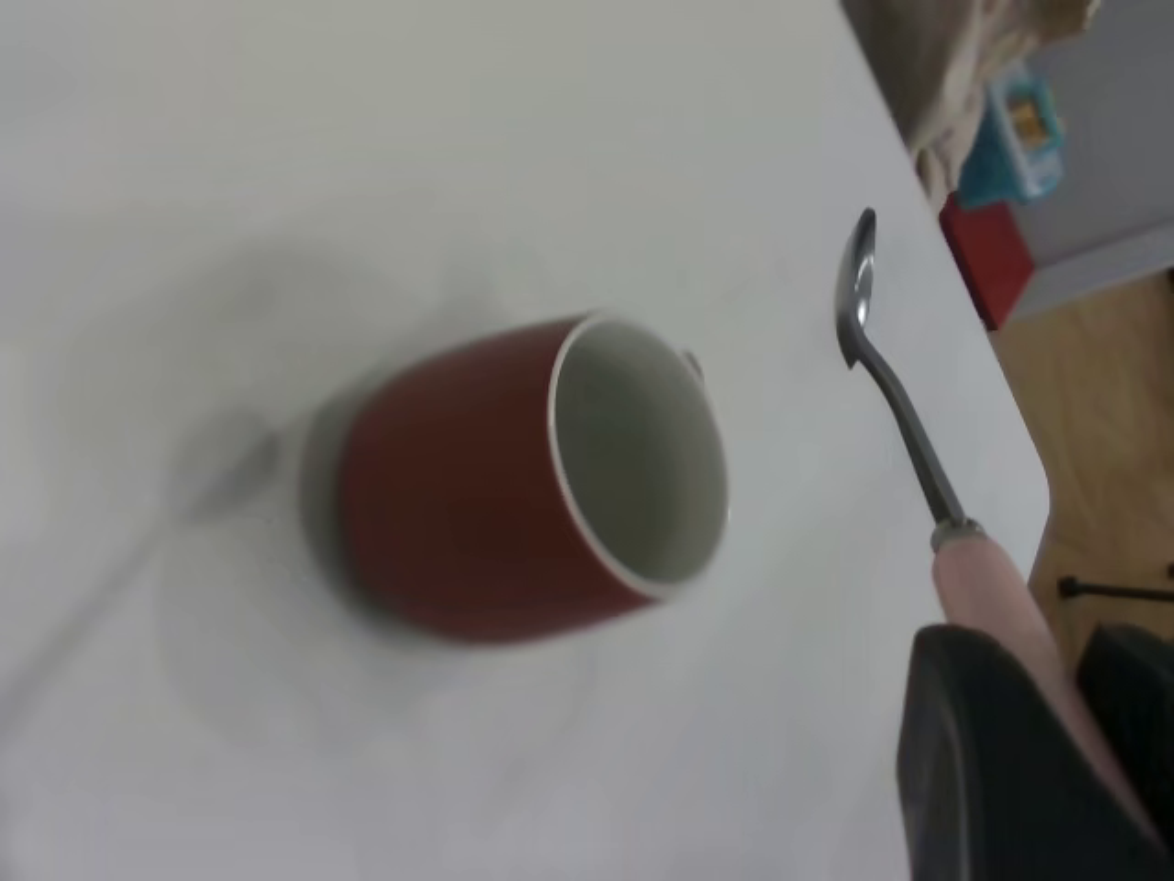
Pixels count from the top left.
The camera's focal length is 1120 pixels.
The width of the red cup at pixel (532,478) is four inches.
